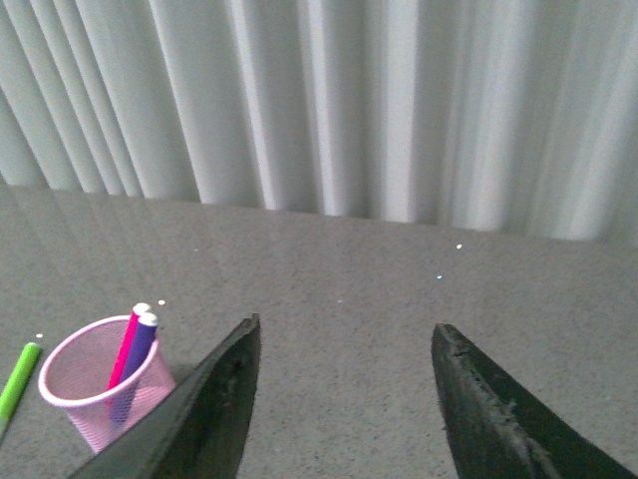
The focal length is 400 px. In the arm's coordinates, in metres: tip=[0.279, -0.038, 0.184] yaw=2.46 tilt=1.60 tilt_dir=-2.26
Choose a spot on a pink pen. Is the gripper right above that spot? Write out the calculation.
Pink pen: pixel (141, 308)
Spot straight below the gripper: below the picture
Error right in the picture: about -0.168 m
Error up in the picture: about 0.180 m
Picture right, in the arm's axes = (cos(yaw), sin(yaw)) = (cos(2.46), sin(2.46)) = (-0.777, 0.630)
Picture up, in the arm's axes = (-sin(yaw), cos(yaw)) = (-0.630, -0.777)
Move = error right * picture right + error up * picture up = -0.168 * (-0.777, 0.630) + 0.180 * (-0.630, -0.777) = (0.017, -0.246) m
Target = tip + move = (0.279, -0.038) + (0.017, -0.246) = (0.296, -0.284) m
Distance to move = sqrt(0.017^2 + (-0.246)^2) = 0.247 m
Lined up (within 0.02 m)? 0.247 >= 0.02, so no
